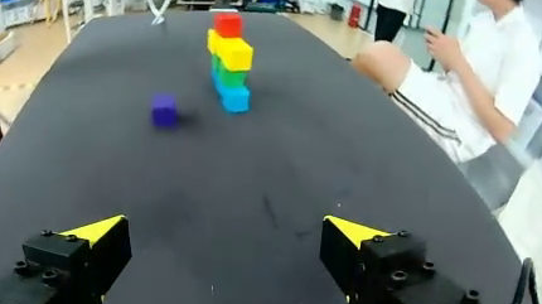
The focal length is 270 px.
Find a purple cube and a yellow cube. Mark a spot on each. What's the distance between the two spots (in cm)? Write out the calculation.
Purple cube: pixel (164, 107), depth ≈ 31.8 cm
Yellow cube: pixel (233, 51), depth ≈ 33.3 cm
Gap across the image ≈ 11.2 cm
Depth gap = 33.3 − 31.8 = 1.5 cm
Straight-line distance = √(gap across the image² + depth gap²) = √(11.2² + 1.5²) = 11.3 cm
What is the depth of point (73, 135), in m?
0.30
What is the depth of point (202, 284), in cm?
18.2
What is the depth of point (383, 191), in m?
0.28
